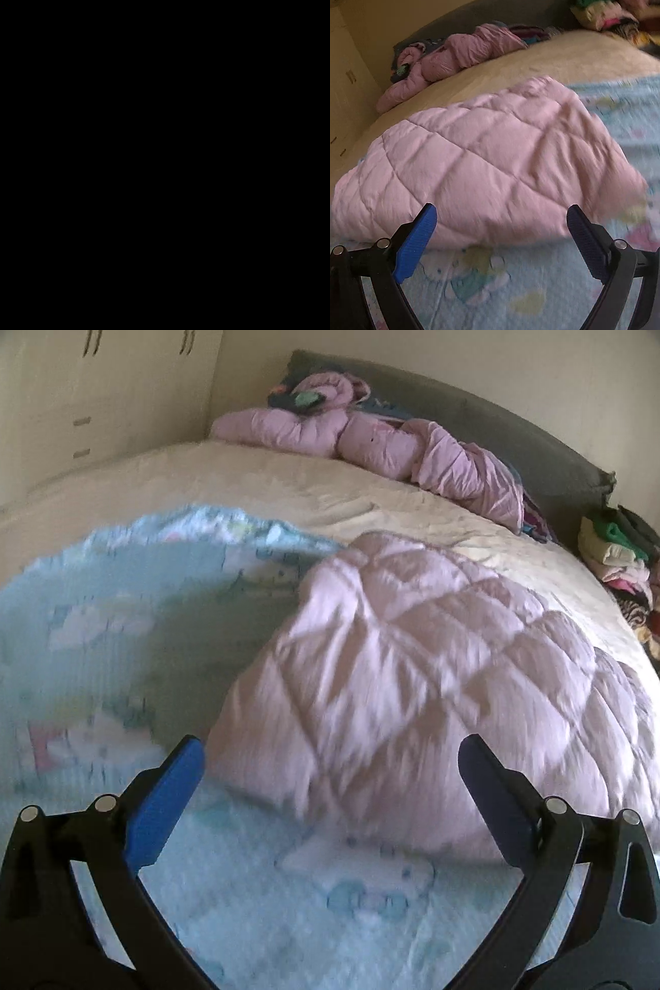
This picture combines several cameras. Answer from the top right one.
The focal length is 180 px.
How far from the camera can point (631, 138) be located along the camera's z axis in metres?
0.22

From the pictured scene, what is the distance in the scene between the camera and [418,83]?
124.0 cm

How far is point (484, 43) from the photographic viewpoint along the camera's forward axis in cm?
98.9

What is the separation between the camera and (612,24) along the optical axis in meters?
0.79

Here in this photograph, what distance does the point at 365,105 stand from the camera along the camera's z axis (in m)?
2.00

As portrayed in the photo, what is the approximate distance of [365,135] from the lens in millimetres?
1097

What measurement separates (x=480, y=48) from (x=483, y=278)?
48.36 inches

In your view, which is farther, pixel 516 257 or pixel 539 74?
pixel 539 74

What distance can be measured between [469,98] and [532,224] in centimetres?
55.4

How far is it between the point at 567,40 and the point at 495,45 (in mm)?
471

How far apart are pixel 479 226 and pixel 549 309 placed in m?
0.11

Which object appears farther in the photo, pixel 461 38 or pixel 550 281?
pixel 461 38

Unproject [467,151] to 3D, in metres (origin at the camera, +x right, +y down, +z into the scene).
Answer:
(-0.030, -0.015, 0.191)

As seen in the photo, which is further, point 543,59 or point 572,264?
point 543,59

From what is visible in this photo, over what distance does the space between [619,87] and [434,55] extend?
1312mm

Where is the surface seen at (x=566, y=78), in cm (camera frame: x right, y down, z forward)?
(20.9, -25.2, 45.5)

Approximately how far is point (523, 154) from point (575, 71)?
481 millimetres

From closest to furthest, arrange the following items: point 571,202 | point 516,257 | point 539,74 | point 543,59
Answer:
1. point 571,202
2. point 516,257
3. point 539,74
4. point 543,59

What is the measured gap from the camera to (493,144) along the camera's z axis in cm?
18.6

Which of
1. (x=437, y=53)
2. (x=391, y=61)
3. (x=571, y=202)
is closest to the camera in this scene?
(x=571, y=202)

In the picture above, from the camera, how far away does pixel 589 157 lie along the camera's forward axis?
0.15 m

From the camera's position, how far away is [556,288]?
0.13m

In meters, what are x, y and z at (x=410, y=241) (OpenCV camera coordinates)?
(-0.041, 0.038, 0.075)
